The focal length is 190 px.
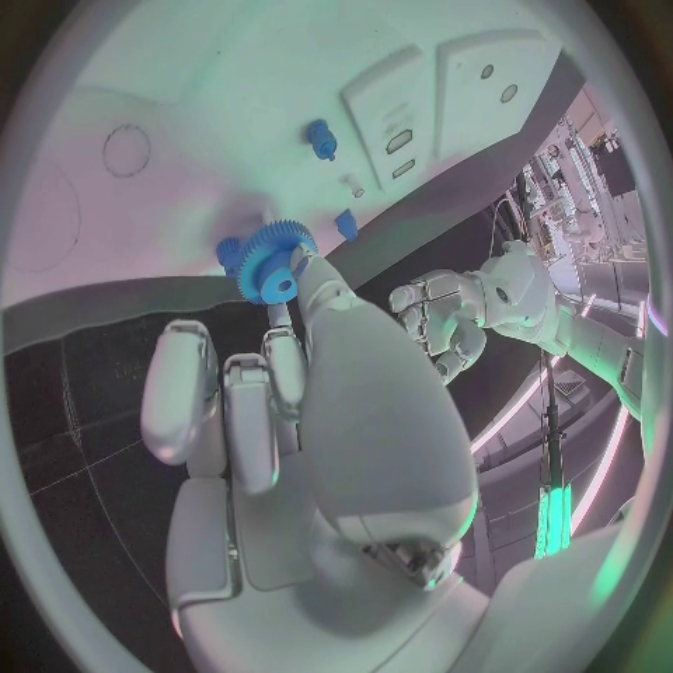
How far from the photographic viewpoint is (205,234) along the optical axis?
0.385 feet

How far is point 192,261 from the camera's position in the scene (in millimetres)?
132

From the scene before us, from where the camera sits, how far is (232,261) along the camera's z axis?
138 millimetres

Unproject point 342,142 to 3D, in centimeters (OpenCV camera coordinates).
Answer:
(0.9, -11.0, 10.6)

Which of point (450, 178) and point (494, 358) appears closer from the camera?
point (450, 178)

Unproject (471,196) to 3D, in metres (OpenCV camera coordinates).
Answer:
(0.313, -0.247, 0.305)

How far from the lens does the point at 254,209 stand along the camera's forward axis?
12.6 centimetres

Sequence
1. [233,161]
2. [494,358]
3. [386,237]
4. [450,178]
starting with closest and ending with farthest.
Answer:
[233,161] → [450,178] → [386,237] → [494,358]

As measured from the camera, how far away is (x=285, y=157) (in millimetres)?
99

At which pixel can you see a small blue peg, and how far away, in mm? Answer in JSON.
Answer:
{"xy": [227, 251], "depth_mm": 135}

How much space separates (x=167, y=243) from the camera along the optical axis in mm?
98

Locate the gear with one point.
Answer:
[269, 258]

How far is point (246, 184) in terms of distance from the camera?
102 mm

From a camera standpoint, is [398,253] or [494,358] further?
[494,358]

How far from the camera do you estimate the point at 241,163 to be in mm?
86

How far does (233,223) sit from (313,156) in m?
0.072

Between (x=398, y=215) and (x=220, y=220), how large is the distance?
0.256 m

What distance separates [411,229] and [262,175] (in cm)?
34.7

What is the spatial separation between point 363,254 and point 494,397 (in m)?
1.206
